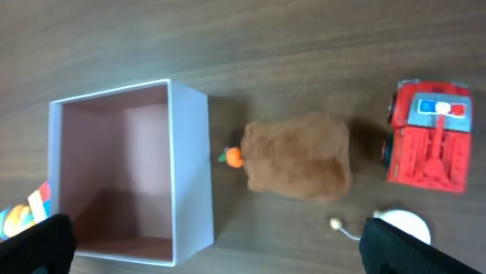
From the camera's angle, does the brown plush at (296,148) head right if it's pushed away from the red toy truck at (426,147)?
No
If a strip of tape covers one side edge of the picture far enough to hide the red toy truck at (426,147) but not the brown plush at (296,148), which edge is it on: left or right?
Right
